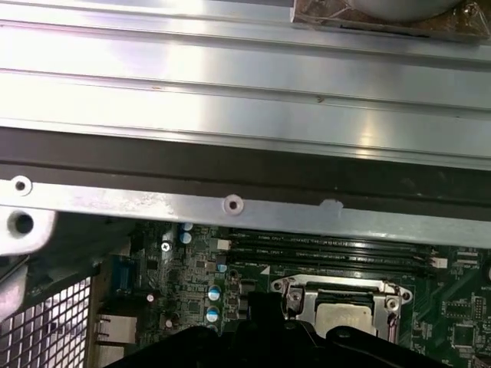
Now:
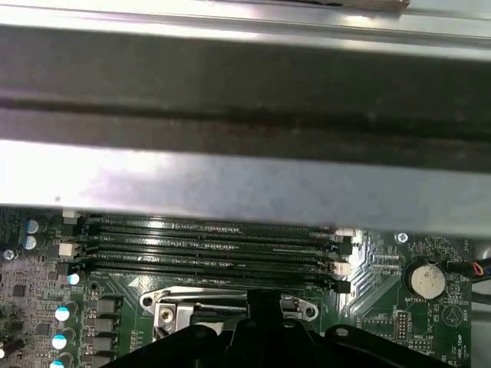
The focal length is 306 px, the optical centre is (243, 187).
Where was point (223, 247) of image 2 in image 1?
[338, 244]
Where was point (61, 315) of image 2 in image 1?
[213, 296]
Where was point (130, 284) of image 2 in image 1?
[262, 272]
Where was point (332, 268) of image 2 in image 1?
[430, 262]
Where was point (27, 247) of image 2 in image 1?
[184, 241]
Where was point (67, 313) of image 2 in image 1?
[216, 294]
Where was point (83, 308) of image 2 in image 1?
[224, 290]
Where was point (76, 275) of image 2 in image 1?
[224, 264]
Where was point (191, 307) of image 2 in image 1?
[315, 292]
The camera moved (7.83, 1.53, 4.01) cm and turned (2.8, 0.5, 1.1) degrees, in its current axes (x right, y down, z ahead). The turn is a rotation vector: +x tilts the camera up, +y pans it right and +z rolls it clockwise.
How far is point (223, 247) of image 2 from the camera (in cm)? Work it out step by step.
Same point in image 1: (338, 244)
Lens distortion: small
Corrected for the turn = (338, 244) rotated by (-2.8, -0.5, -1.1) degrees = (337, 258)
Disparity in x = 337 - 223 = 114 px
Pixels from centre = 337 - 243 = 94 px
Depth = (focal length * move right - pixels from centre * move ahead) / disparity = (306 * 7.83 - 94 * 4.01) / 114 = (2395.98 - 376.94) / 114 = 2019.04 / 114 = 17.7 cm
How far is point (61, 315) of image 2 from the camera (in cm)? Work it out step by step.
Same point in image 1: (213, 296)
Lens distortion: small
Corrected for the turn = (213, 296) rotated by (-2.8, -0.5, -1.1) degrees = (212, 314)
Disparity in x = 212 - 61 = 151 px
Pixels from centre = 212 - 243 = -31 px
Depth = (focal length * move right - pixels from centre * move ahead) / disparity = (306 * 7.83 - (-31) * 4.01) / 151 = (2395.98 - (-124.31)) / 151 = 2520.29 / 151 = 16.7 cm
